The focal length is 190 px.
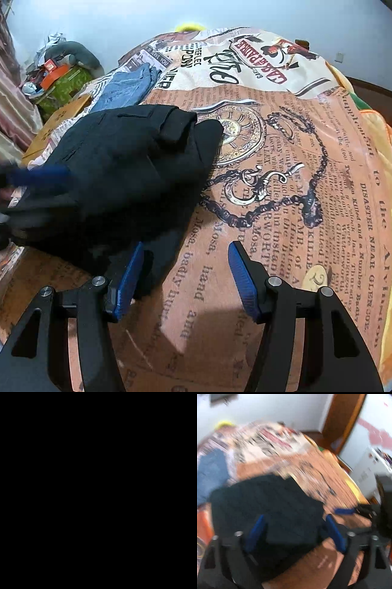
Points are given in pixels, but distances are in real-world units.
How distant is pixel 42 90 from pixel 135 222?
1759mm

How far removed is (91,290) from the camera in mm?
62

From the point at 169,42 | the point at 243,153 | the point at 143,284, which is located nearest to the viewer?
the point at 143,284

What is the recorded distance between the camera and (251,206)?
0.15 meters

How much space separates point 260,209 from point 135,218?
0.10 metres

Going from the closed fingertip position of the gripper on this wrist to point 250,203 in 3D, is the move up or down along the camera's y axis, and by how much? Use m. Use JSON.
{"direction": "up", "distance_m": 0.032}

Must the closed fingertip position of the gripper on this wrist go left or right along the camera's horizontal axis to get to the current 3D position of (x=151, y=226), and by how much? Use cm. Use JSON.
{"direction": "left", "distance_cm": 2.6}

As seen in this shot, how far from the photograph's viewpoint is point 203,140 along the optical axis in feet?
0.64

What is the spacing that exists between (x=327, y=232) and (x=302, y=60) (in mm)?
376

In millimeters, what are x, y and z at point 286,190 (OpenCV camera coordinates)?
(84, -5, 158)

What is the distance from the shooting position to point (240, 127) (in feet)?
0.75

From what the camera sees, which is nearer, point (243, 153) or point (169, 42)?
point (243, 153)

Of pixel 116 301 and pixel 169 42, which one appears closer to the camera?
pixel 116 301

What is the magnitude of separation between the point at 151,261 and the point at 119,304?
6.3 cm

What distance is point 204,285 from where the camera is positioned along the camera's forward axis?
0.11 m

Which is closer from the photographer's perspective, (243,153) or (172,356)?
(172,356)

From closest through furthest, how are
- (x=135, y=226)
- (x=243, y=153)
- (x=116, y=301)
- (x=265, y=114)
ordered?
(x=116, y=301) → (x=135, y=226) → (x=243, y=153) → (x=265, y=114)

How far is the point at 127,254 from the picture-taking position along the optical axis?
95 mm

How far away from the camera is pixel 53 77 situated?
0.92 meters

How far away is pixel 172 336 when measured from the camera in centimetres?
9.0

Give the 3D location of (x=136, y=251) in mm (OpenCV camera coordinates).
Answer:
(-34, 31, 99)

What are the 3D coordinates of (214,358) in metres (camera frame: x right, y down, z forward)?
(0.013, 0.097, 0.080)

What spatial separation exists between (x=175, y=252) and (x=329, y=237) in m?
0.14

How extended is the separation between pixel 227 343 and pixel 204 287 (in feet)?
0.14

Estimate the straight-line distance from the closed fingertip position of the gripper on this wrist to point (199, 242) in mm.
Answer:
14

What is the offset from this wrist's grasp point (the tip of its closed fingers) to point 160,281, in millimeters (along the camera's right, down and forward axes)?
(-17, 19, -12)

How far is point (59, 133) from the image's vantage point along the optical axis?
0.40 meters
